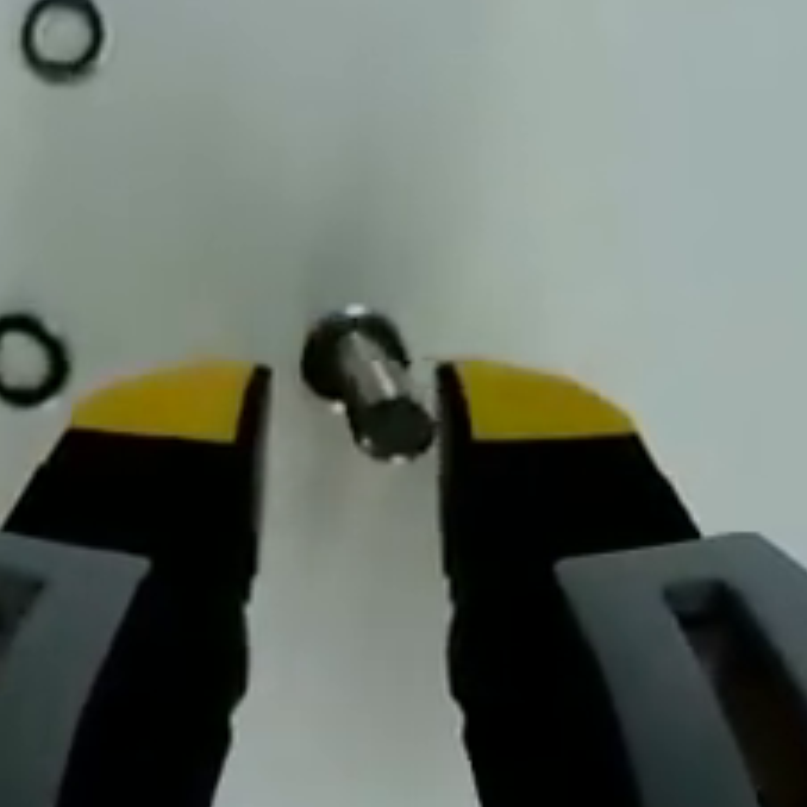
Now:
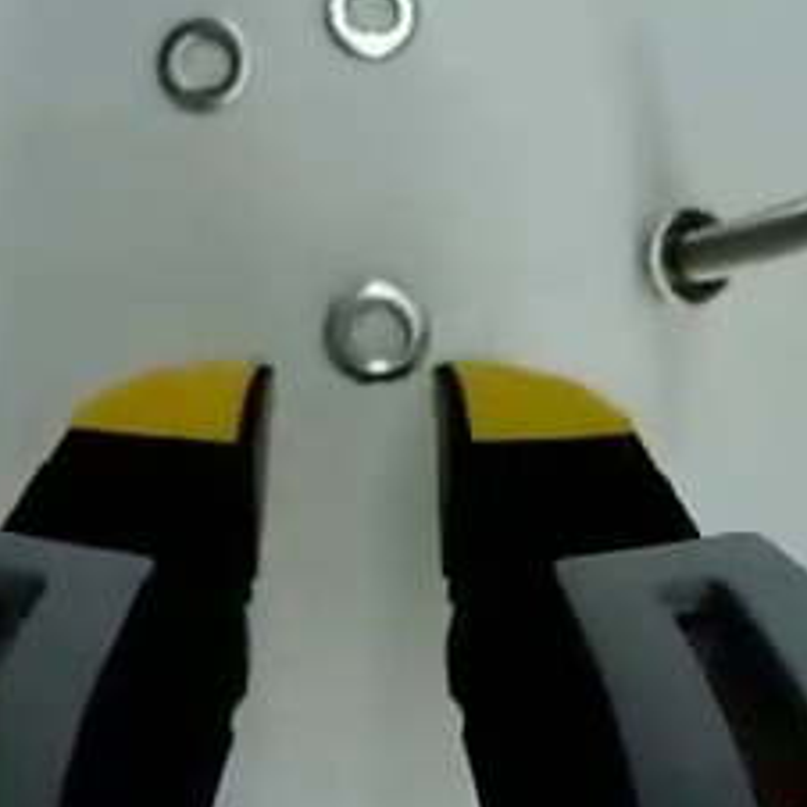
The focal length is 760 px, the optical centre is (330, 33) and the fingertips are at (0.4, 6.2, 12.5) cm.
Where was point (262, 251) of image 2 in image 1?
[20, 248]
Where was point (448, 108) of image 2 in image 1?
[178, 119]
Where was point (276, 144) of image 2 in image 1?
[26, 140]
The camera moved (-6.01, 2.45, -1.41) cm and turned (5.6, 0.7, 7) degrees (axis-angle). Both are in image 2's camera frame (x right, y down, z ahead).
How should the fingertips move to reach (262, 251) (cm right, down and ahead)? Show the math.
In image 1: (20, 248)
Lens distortion: too large to triangulate
Depth ≈ 13.5 cm
Right of the camera ≈ -1.3 cm
Down from the camera ≈ 4.0 cm
Offset = (right, down, depth) - fingertips = (-1.3, 4.0, 13.5) - (0.4, 6.2, 12.5) = (-1.7, -2.2, 1.0) cm
Is that point where the fingertips would close? no
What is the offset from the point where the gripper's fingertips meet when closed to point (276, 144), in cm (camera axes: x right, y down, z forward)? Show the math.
In image 1: (26, 140)
Lens distortion: too large to triangulate
Depth ≈ 14.3 cm
Right of the camera = (x - centre x) · depth / focal length = (276 - 330) · 14.3 / 760 = -1.0 cm
Down from the camera = (y - centre y) · depth / focal length = (144 - 33) · 14.3 / 760 = 2.1 cm
Offset = (right, down, depth) - fingertips = (-1.0, 2.1, 14.3) - (0.4, 6.2, 12.5) = (-1.4, -4.1, 1.8) cm
Is that point where the fingertips would close? no
